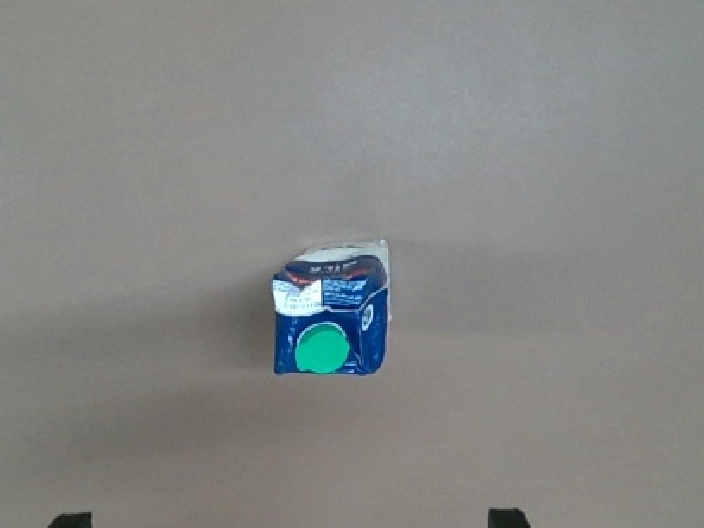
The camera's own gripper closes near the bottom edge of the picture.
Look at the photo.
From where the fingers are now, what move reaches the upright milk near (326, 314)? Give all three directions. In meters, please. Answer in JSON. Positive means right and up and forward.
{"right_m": 0.008, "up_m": 0.007, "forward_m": 0.260}
